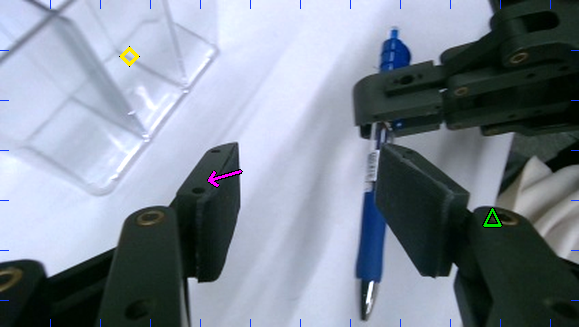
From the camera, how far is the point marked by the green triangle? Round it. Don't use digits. seven centimetres
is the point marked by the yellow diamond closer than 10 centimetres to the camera no
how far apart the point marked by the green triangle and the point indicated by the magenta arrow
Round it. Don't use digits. seven centimetres
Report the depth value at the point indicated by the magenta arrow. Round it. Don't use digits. eight centimetres
